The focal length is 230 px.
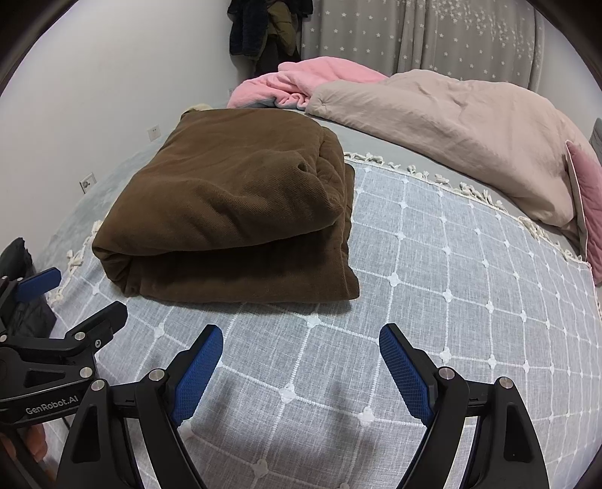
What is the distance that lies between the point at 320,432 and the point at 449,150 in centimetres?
56.5

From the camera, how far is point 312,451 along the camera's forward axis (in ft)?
0.354

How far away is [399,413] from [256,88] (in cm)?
82.4

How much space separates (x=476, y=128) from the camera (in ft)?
1.186

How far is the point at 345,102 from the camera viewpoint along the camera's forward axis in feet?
1.627

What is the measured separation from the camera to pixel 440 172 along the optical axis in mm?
385

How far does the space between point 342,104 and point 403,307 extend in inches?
21.68

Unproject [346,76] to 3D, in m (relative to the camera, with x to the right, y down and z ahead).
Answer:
(0.200, -0.798, 0.767)

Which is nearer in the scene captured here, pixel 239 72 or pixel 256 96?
pixel 256 96

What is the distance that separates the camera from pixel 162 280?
0.180 metres

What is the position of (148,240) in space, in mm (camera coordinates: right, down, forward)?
(-113, -12, 143)

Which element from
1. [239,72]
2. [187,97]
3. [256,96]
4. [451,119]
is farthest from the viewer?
[239,72]

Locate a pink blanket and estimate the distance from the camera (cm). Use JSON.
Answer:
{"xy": [301, 83], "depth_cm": 54.8}

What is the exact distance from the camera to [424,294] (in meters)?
0.190

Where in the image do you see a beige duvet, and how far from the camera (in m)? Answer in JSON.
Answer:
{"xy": [452, 124], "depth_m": 0.381}

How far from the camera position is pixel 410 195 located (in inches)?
12.27

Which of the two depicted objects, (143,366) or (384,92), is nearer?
(143,366)

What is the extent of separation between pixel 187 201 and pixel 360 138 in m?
0.461

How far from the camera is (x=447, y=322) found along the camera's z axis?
0.561 feet
